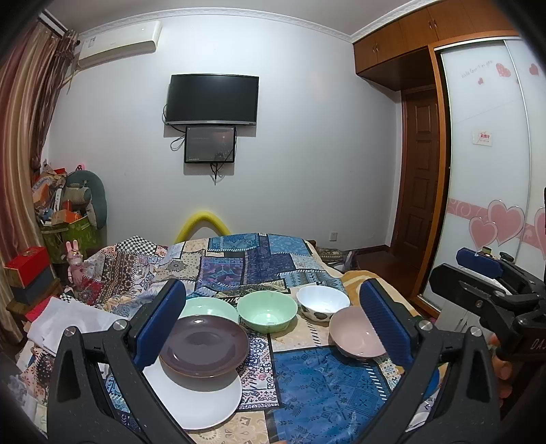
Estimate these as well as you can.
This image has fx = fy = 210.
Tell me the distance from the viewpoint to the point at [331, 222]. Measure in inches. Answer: Looks like 81.7 inches.
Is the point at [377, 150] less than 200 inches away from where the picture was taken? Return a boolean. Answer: true
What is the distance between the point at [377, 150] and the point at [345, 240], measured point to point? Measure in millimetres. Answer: They're about 1087 millimetres apart.
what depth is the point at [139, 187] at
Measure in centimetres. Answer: It's roughly 145.6 centimetres from the lens.
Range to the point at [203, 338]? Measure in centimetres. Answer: The depth is 39.3 centimetres.
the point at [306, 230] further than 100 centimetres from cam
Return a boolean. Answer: true
